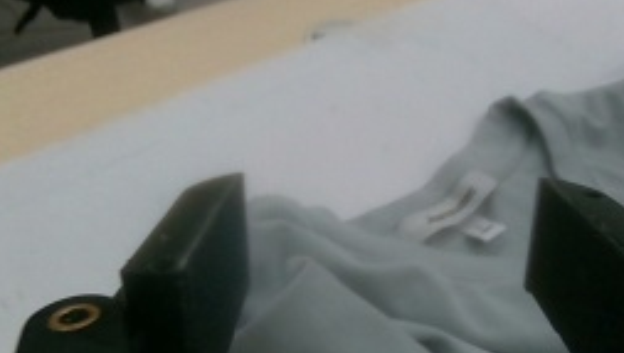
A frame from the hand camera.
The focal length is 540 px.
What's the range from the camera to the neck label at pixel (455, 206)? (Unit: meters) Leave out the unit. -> 0.234
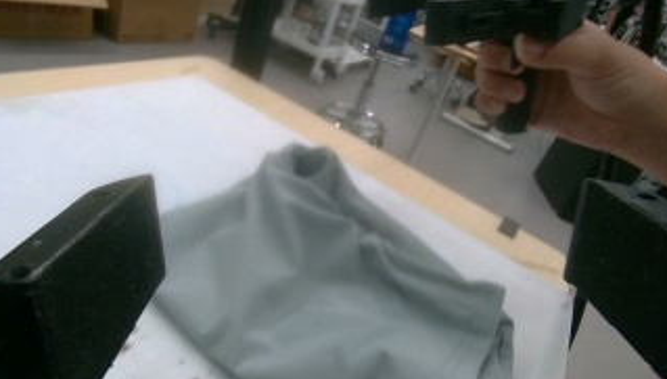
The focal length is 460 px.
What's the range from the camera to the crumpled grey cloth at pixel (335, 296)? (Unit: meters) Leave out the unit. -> 0.308
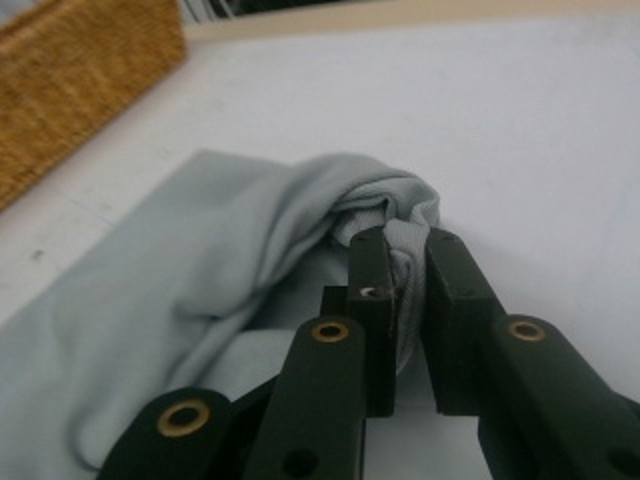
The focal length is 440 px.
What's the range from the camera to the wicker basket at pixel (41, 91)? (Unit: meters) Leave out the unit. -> 0.357
